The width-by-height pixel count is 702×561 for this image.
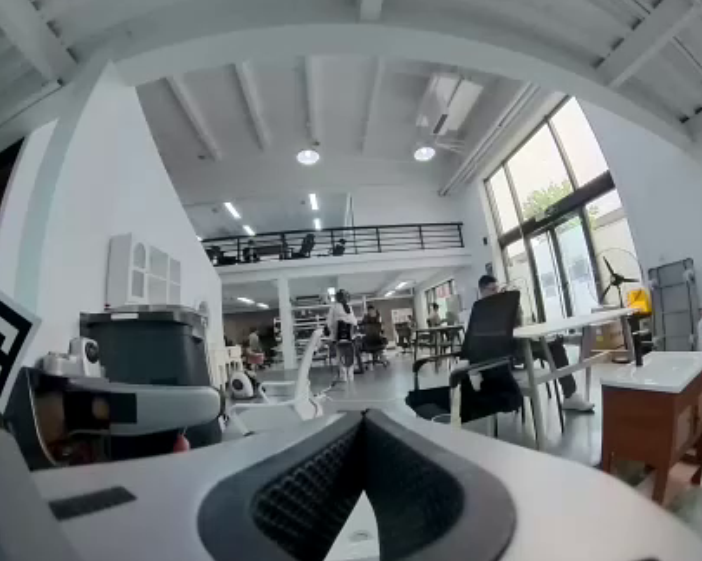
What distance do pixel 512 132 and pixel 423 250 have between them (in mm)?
3416

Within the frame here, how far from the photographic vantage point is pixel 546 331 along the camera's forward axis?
1.049m

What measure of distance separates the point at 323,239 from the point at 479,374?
19.789ft

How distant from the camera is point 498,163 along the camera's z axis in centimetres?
524.9

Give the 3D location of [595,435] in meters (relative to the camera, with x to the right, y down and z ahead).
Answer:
(1.538, 0.987, 1.112)

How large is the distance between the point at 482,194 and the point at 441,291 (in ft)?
8.886

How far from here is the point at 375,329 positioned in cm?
529.6

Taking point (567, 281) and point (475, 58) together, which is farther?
point (567, 281)

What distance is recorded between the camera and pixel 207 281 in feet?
13.018

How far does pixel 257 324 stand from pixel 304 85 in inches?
223.04

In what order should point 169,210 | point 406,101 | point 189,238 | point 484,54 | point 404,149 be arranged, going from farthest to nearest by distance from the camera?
point 404,149, point 406,101, point 189,238, point 169,210, point 484,54

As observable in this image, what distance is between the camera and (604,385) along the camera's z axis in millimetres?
874

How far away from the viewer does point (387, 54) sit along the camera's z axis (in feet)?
3.867

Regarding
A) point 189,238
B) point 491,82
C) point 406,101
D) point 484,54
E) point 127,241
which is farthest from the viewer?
point 406,101

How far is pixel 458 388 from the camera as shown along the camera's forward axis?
1.008 m

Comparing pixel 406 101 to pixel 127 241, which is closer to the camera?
pixel 127 241

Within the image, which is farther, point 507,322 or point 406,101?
point 406,101

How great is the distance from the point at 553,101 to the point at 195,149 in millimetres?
7824

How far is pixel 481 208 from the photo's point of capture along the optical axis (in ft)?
19.082

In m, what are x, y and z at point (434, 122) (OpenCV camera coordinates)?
(1.643, -3.226, 4.693)

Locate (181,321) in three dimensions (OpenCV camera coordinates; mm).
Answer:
(-797, 186, 1112)

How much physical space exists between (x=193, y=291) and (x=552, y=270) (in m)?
6.117

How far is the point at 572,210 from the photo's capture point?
3.549 m
